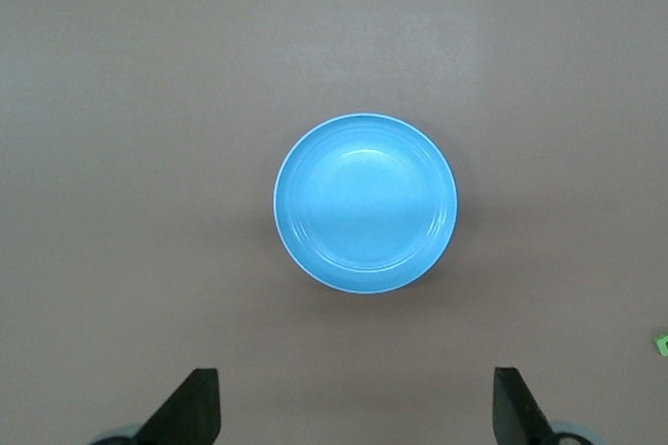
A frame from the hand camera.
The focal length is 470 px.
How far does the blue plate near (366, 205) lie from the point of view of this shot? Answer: ~51.8 centimetres
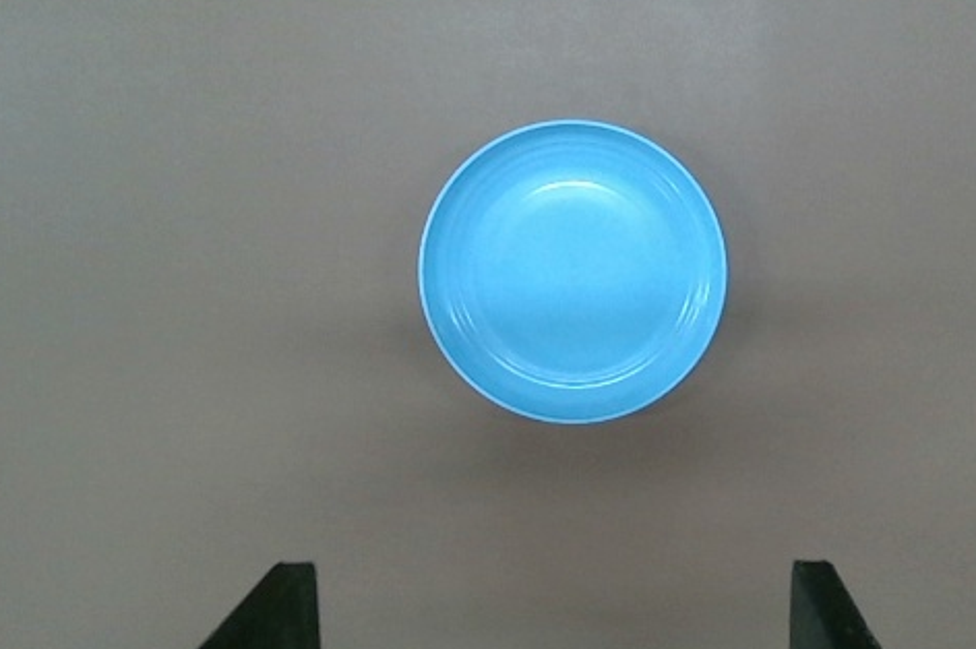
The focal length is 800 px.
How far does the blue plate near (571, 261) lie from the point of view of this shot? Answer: ~53.1 centimetres
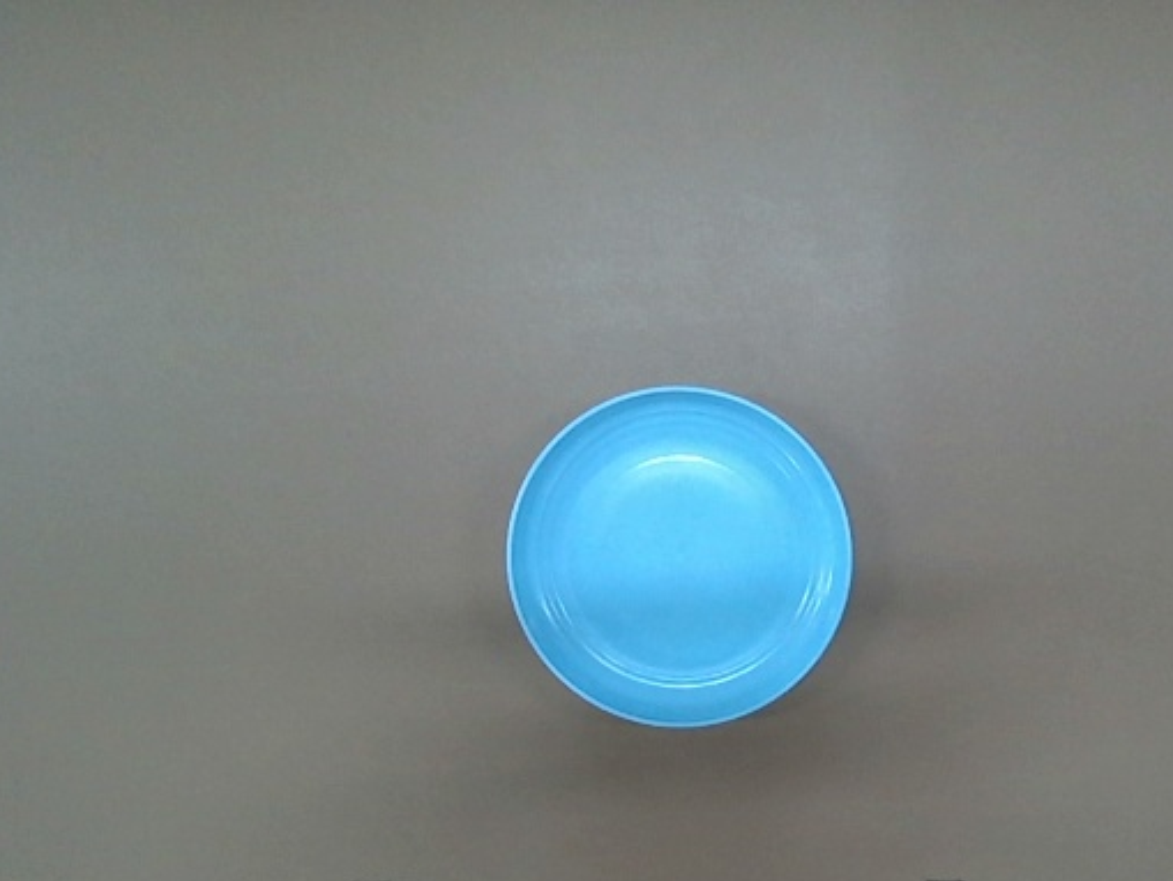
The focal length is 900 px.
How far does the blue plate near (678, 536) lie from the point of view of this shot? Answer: ~52.6 centimetres
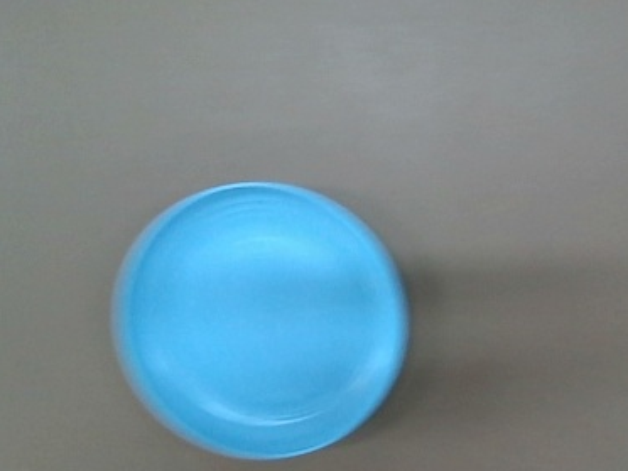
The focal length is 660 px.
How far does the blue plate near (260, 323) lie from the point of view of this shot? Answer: ~47.0 centimetres
